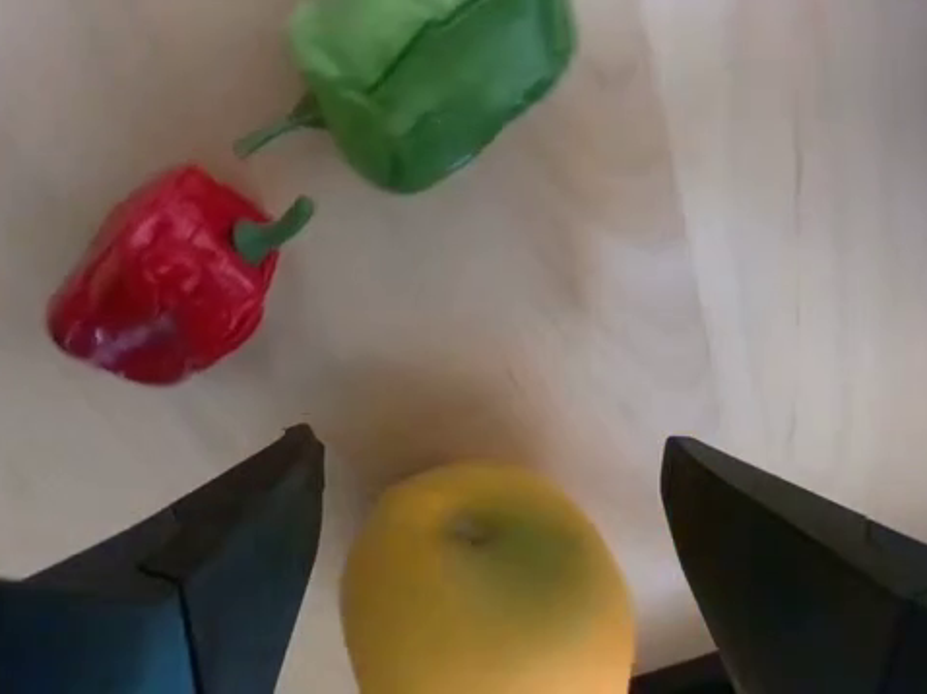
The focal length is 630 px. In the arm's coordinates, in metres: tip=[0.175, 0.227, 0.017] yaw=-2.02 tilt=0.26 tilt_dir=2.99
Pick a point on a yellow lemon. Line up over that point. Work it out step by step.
Yellow lemon: at (487, 590)
Where the gripper would land: (491, 387)
Error right in the picture ~ -0.004 m
Error up in the picture ~ -0.017 m
Picture right, in the arm's axes = (cos(yaw), sin(yaw)) = (cos(-2.02), sin(-2.02)) = (-0.434, -0.901)
Picture up, in the arm's axes = (-sin(yaw), cos(yaw)) = (0.901, -0.434)
Move = error right * picture right + error up * picture up = -0.004 * (-0.434, -0.901) + (-0.017) * (0.901, -0.434) = (-0.014, 0.011) m
New position = tip + move = (0.175, 0.227) + (-0.014, 0.011) = (0.161, 0.238) m
Length of the move = sqrt((-0.014)**2 + 0.011**2) = 0.018 m
Already lined up (within 0.02 m)? 0.018 < 0.02, so yes
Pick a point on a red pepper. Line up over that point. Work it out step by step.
Red pepper: at (167, 278)
Where the gripper would land: (491, 387)
Error right in the picture ~ -0.047 m
Error up in the picture ~ 0.037 m
Picture right, in the arm's axes = (cos(yaw), sin(yaw)) = (cos(-2.02), sin(-2.02)) = (-0.434, -0.901)
Picture up, in the arm's axes = (-sin(yaw), cos(yaw)) = (0.901, -0.434)
Move = error right * picture right + error up * picture up = -0.047 * (-0.434, -0.901) + 0.037 * (0.901, -0.434) = (0.054, 0.026) m
New position = tip + move = (0.175, 0.227) + (0.054, 0.026) = (0.229, 0.253) m
Length of the move = sqrt(0.054**2 + 0.026**2) = 0.060 m
Already lined up (within 0.02 m)? 0.060 >= 0.02, so no
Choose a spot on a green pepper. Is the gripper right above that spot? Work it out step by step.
Green pepper: at (431, 66)
Where the gripper would land: (491, 387)
Error right in the picture ~ -0.012 m
Error up in the picture ~ 0.062 m
Picture right, in the arm's axes = (cos(yaw), sin(yaw)) = (cos(-2.02), sin(-2.02)) = (-0.434, -0.901)
Picture up, in the arm's axes = (-sin(yaw), cos(yaw)) = (0.901, -0.434)
Move = error right * picture right + error up * picture up = -0.012 * (-0.434, -0.901) + 0.062 * (0.901, -0.434) = (0.061, -0.016) m
New position = tip + move = (0.175, 0.227) + (0.061, -0.016) = (0.236, 0.211) m
Length of the move = sqrt(0.061**2 + (-0.016)**2) = 0.063 m
Lined up (within 0.02 m)? 0.063 >= 0.02, so no
